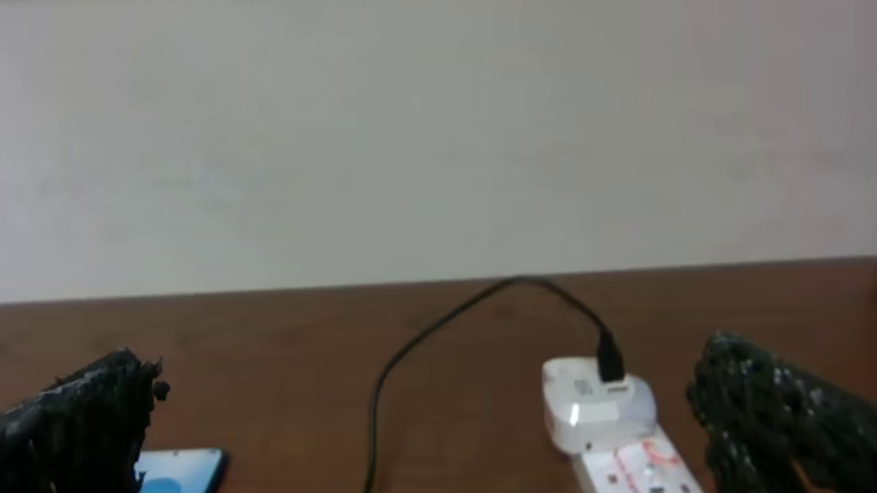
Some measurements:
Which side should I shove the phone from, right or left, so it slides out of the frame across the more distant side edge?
left
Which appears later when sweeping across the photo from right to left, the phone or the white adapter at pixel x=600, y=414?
the phone
